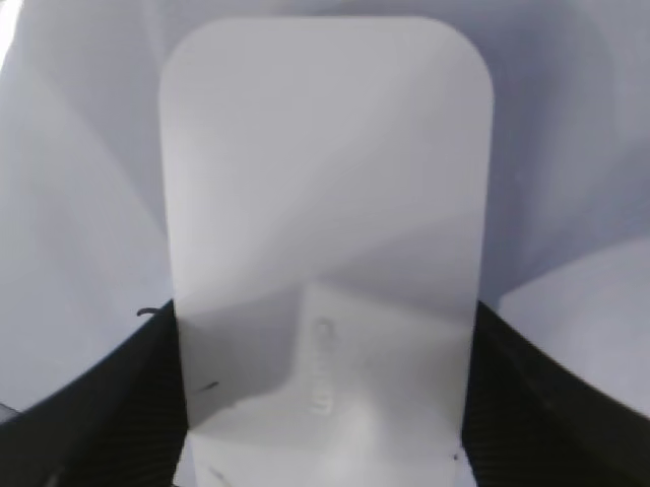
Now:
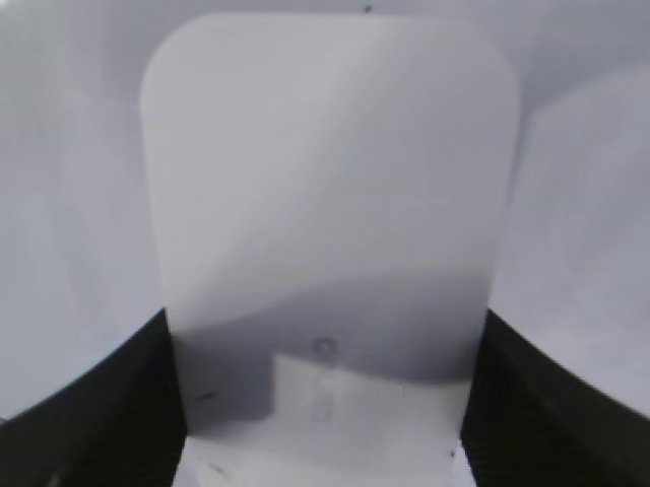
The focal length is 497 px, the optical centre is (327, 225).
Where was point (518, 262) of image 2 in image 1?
out of view
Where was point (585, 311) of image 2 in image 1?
out of view
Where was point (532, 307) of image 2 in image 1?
out of view
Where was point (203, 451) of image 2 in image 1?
moved
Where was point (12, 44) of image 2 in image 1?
out of view
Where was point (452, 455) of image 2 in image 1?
moved
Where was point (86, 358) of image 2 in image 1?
[124, 296]
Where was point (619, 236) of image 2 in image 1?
out of view
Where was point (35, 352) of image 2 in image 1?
[51, 286]
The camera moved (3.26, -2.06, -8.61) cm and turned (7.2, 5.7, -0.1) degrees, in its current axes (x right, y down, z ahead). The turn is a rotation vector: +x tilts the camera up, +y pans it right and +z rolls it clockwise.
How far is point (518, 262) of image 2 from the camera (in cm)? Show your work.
Match in image 1: out of view, so can't triangulate
Estimated depth ≈ 21.6 cm
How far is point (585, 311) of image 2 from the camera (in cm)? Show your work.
Match in image 1: out of view, so can't triangulate
Estimated depth ≈ 22.4 cm
